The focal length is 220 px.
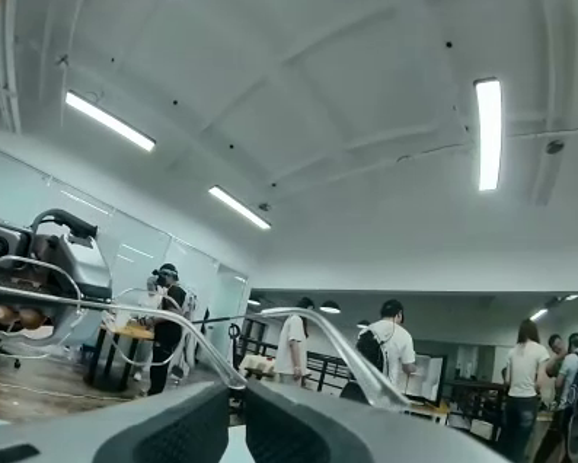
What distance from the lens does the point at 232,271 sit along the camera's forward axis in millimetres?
4805

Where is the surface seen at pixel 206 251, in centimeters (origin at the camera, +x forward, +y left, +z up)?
(437.3, 172.6, -38.0)

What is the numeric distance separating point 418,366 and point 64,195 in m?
5.578

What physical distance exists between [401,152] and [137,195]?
14.476 ft

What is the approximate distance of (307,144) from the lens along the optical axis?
3436 mm

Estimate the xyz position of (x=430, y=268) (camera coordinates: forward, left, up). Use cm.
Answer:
(305.8, -207.0, -45.6)

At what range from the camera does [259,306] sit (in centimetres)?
552.3

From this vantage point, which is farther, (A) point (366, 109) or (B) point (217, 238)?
(B) point (217, 238)

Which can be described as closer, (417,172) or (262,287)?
(417,172)

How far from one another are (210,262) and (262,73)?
350.8 cm

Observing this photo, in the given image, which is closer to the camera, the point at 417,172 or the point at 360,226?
the point at 417,172

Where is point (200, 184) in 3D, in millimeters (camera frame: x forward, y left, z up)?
(4382, 1806, 1045)

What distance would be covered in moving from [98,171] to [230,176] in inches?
97.16

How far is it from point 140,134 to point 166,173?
1767 mm

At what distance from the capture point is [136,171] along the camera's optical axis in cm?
353.4

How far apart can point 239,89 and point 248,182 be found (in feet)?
5.856

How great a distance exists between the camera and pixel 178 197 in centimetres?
413.6

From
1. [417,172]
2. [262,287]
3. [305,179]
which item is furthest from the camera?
[262,287]

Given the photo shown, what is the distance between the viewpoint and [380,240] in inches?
147.07

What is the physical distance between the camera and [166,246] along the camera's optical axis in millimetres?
3786

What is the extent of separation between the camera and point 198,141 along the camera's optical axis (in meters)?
3.501

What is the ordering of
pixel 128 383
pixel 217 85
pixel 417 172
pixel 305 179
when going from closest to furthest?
pixel 128 383 < pixel 217 85 < pixel 417 172 < pixel 305 179

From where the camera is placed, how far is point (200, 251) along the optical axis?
4.273 meters
